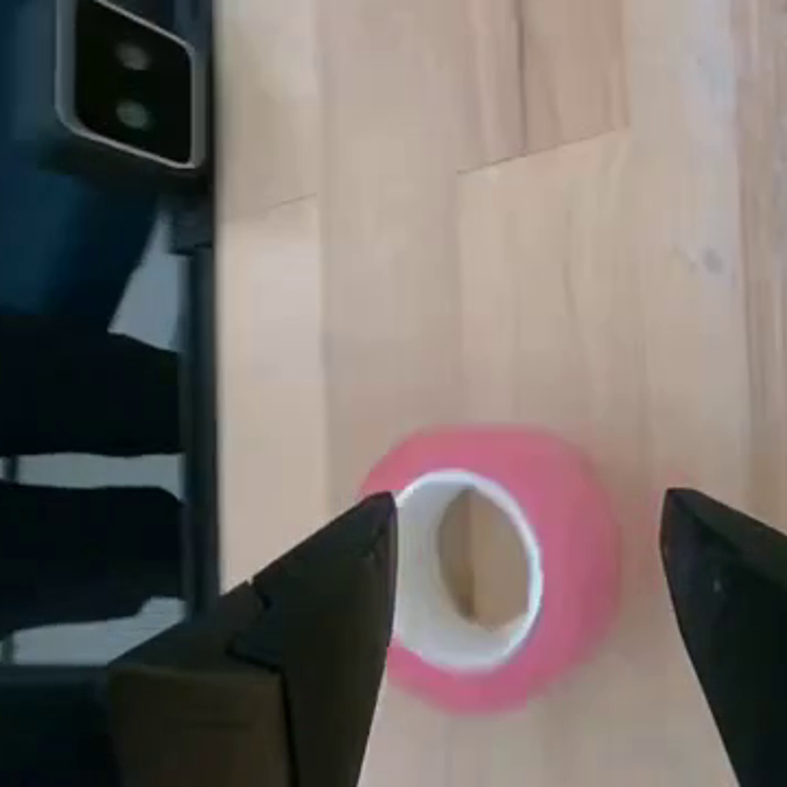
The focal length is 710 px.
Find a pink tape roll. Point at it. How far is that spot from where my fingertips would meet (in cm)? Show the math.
Where the fingertips would meet: at (528, 519), depth: about 10.9 cm
Pink tape roll: at (464, 665), depth: about 15.0 cm
Ahead = object depth - fingertip depth = 15.0 - 10.9 = 4.1 cm
Right of the fingertips: about -0.9 cm
Down from the fingertips: about 3.8 cm
Total distance = sqrt(ahead^2 + right^2 + down^2) = sqrt(4.1^2 + (-0.9)^2 + 3.8^2) = 5.7 cm
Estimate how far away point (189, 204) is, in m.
0.236
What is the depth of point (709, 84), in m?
0.155
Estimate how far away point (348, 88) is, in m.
0.207
